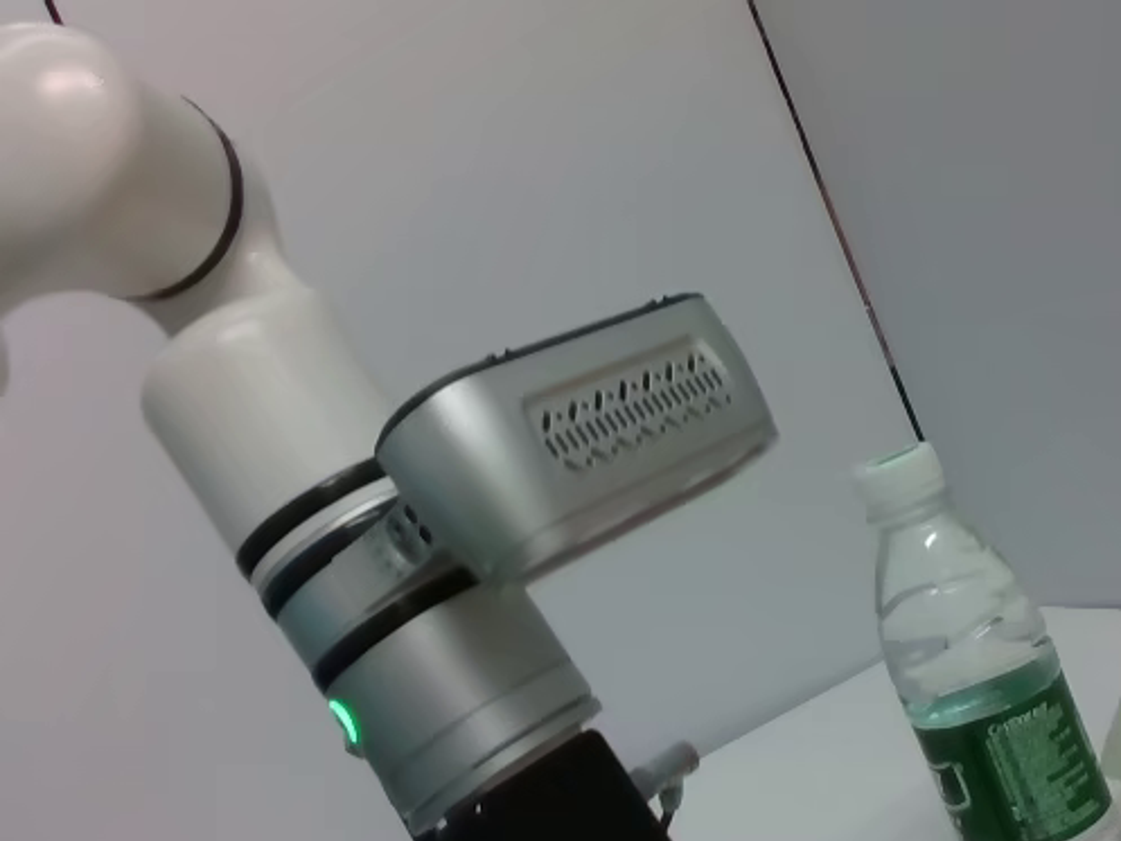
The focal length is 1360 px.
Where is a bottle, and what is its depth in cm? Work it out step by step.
Pixel: (975, 666)
Edge pixels: (908, 713), (1054, 654)
Size in pixels = sqrt((1054 - 908)**2 + (713 - 654)**2) = 157 px
True size ~ 5.7 cm
Depth = focal length * true size / size in pixels = 1360 * 5.7 / 157 = 49.4 cm
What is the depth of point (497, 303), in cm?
85.8
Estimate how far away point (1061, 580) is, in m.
0.89
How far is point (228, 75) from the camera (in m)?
0.80
